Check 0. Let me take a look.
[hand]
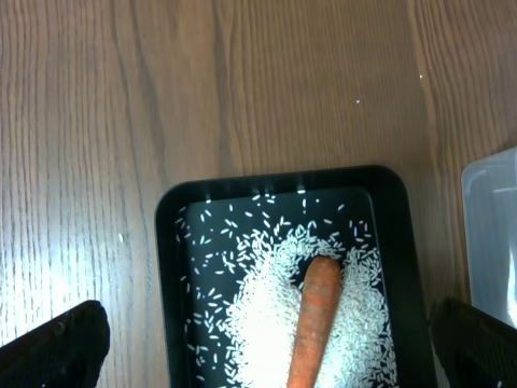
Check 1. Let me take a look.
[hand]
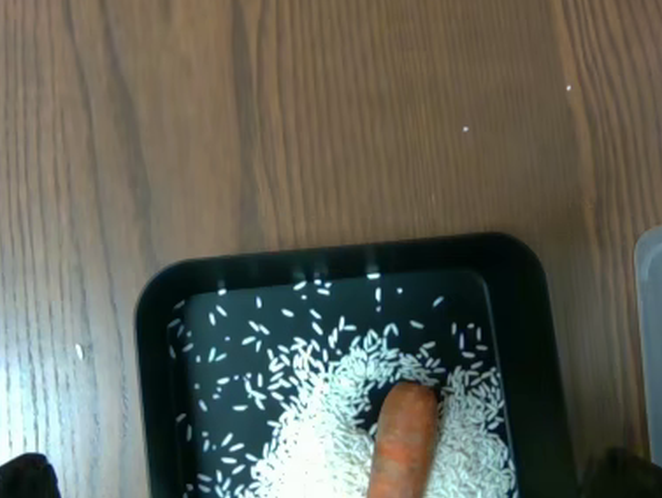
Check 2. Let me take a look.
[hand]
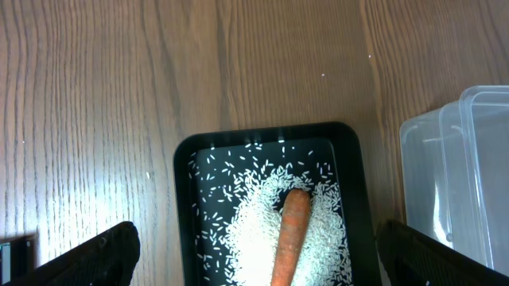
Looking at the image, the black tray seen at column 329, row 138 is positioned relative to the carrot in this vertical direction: up.
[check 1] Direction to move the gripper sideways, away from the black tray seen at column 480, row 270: left.
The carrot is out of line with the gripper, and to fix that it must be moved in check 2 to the left.
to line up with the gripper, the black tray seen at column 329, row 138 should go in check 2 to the left.
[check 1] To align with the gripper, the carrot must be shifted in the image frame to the left.
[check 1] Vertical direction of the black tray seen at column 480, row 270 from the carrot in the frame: up
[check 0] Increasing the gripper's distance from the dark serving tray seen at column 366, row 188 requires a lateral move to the left.
